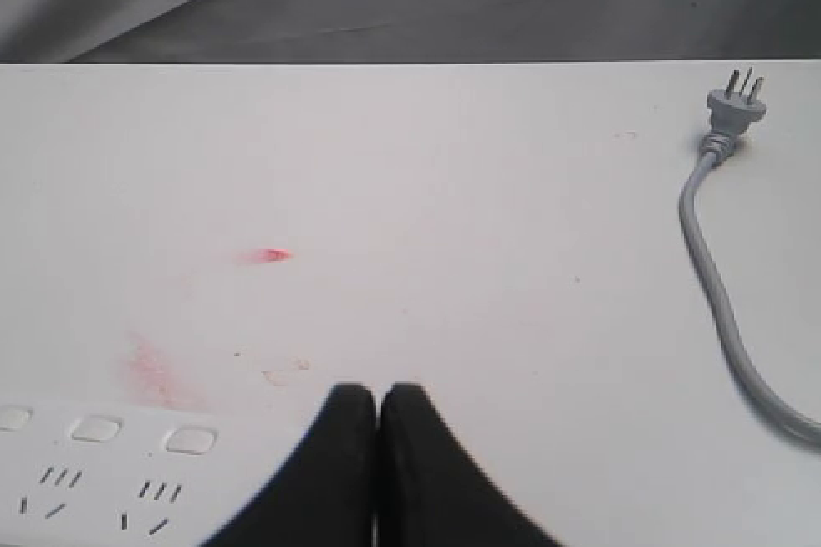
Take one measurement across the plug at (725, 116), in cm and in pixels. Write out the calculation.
Actual size ≈ 5.7 cm
Edges: (701, 144), (761, 77)
Size in pixels = √((761 - 701)² + (144 - 77)²) = 90 px
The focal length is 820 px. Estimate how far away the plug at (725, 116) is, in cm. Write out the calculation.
Distance = focal length · actual size / size in pixels = 820 · 5.7 / 90 = 51.9 cm
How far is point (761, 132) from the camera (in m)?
0.53
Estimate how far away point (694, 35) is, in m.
1.15
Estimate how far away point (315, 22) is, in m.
1.26
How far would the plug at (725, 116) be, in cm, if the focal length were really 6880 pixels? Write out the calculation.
Distance = focal length · actual size / size in pixels = 6880 · 5.7 / 90 = 435.7 cm
